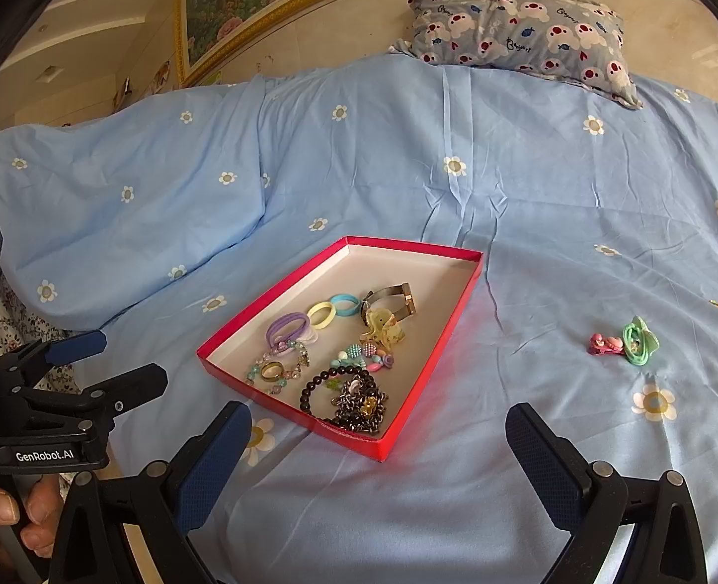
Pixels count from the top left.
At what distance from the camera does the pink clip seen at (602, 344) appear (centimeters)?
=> 20.9
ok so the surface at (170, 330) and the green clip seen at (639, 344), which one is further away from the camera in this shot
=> surface at (170, 330)
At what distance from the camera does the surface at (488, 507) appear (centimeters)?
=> 12.8
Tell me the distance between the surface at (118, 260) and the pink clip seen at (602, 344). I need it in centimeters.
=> 83.7
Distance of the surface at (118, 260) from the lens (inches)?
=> 20.9
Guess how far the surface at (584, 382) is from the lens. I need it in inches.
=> 7.4
